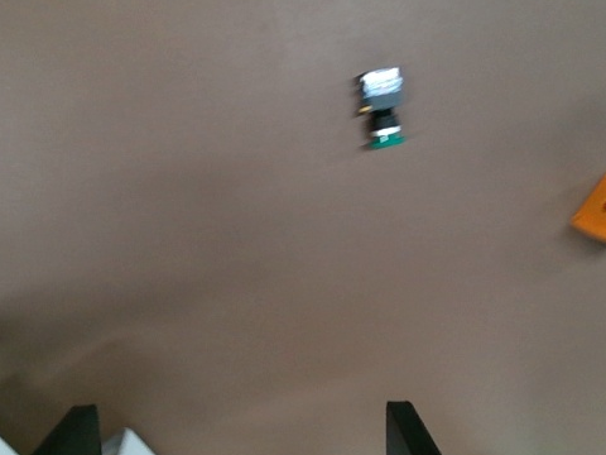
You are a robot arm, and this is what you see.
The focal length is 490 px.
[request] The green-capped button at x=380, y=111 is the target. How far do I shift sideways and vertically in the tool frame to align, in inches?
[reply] Right by 4.9 in and up by 5.7 in.
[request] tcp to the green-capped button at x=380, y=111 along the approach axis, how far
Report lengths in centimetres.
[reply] 36.2 cm.
